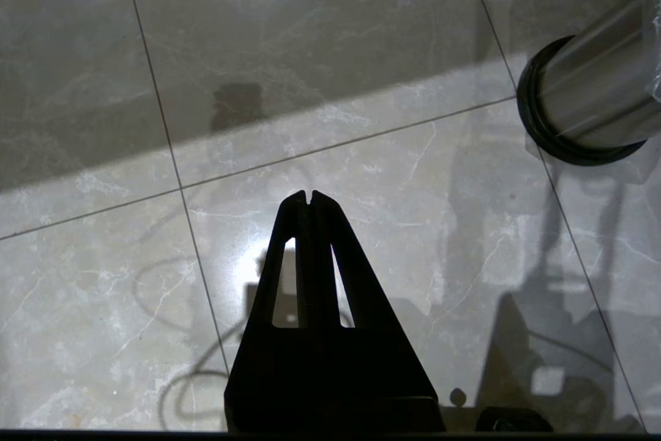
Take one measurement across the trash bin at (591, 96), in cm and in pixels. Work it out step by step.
Physical size: about 22.3 cm
Edges: (591, 24), (591, 165)
Size in pixels = 165 - 24 = 141 px
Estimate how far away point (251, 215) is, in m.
0.667
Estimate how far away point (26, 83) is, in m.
0.703
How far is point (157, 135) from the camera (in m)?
0.688
